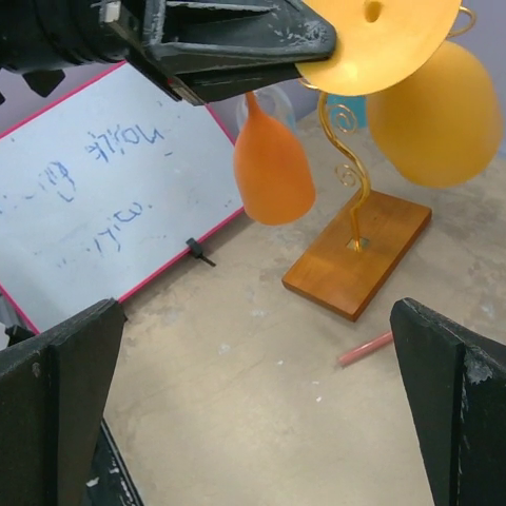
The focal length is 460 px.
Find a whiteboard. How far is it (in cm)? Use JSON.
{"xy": [76, 202], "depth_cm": 67.9}
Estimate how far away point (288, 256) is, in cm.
70.2
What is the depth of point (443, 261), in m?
0.622
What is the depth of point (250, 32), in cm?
20.7
